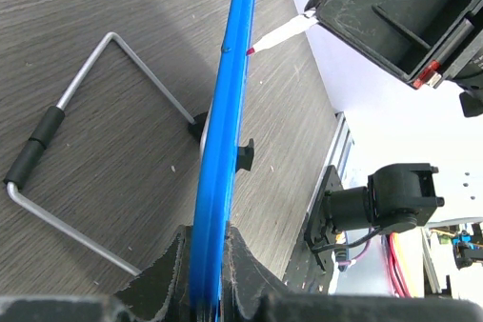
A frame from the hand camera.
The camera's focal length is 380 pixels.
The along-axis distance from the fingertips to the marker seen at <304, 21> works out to 15.3 cm.
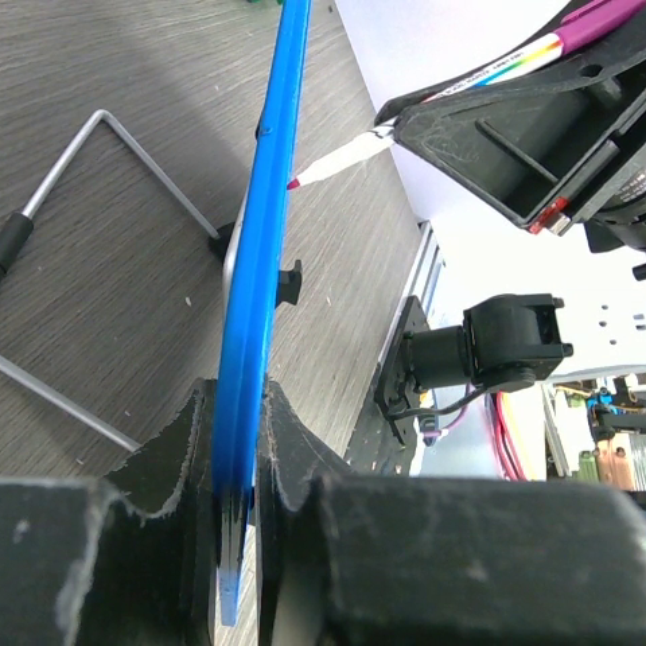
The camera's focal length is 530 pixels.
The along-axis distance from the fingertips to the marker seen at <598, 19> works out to 15.8 cm.
